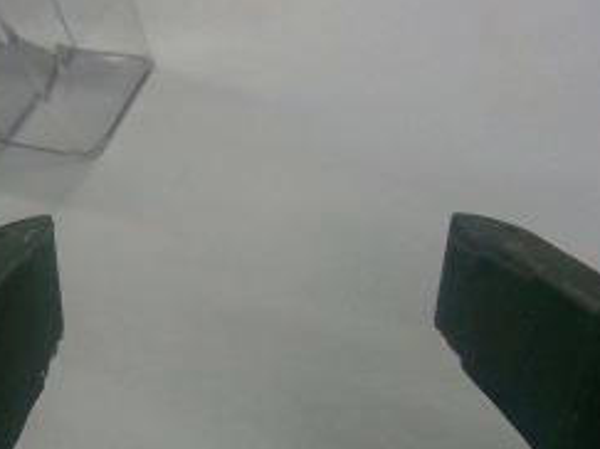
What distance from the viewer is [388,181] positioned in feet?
0.609

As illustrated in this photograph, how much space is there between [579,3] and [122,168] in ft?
0.616

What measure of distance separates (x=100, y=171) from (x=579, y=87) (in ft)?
0.564

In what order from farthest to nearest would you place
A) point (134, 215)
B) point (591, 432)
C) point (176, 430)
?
1. point (134, 215)
2. point (176, 430)
3. point (591, 432)

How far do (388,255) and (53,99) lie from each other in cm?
13.8

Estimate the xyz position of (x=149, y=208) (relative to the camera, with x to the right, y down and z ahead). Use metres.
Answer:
(-0.053, -0.006, 0.182)

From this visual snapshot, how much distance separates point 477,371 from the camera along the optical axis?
0.304 ft

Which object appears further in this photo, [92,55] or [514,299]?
[92,55]

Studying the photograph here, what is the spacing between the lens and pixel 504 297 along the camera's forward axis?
0.285 feet

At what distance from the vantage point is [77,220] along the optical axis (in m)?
0.180

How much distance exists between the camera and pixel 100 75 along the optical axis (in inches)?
8.00

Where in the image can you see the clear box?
(48, 77)

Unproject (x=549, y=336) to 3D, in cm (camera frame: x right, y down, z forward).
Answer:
(3.4, 1.6, 7.9)

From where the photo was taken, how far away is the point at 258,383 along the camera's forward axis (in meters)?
0.146

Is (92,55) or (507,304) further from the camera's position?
(92,55)

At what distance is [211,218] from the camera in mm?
179

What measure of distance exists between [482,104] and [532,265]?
132 millimetres

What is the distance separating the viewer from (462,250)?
0.095 m
